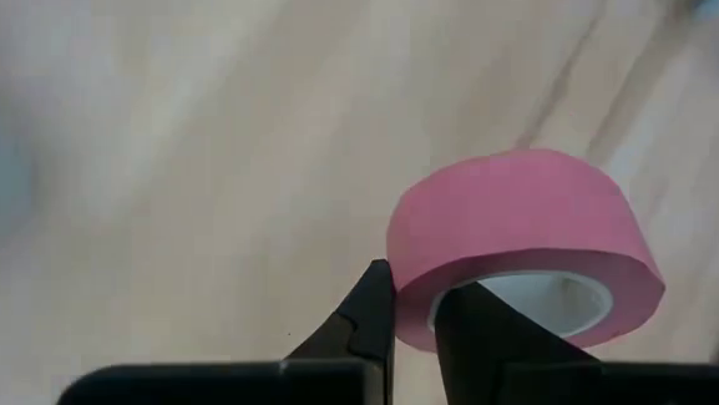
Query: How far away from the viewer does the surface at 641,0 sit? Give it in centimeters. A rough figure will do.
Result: 31 centimeters
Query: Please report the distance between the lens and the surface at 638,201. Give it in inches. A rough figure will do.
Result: 12 inches
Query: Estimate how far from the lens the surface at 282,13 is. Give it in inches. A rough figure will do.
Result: 10 inches
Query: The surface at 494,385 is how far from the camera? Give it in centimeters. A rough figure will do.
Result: 6 centimeters
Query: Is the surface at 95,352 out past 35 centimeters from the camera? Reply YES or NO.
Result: NO
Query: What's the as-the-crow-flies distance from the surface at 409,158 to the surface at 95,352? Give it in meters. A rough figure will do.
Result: 0.22 meters
